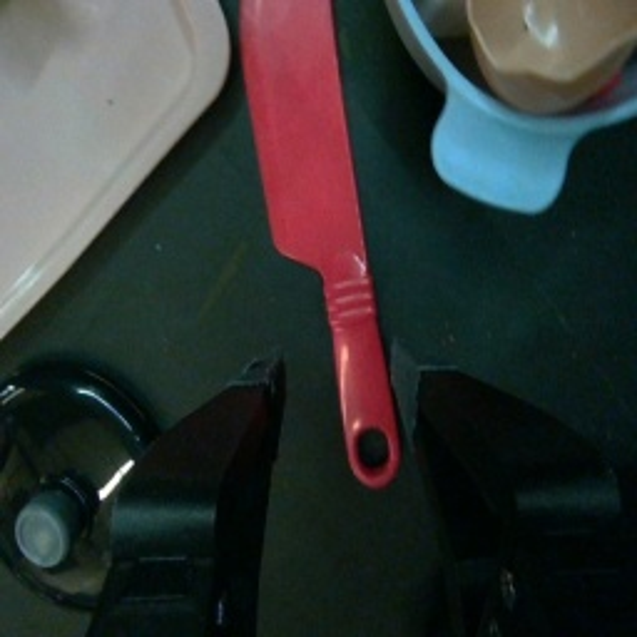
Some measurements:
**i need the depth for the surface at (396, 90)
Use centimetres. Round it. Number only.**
15

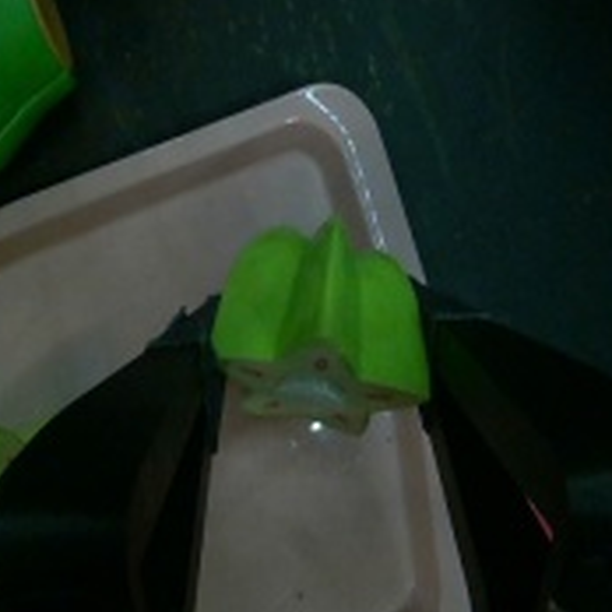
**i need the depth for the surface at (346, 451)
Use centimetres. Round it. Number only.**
19

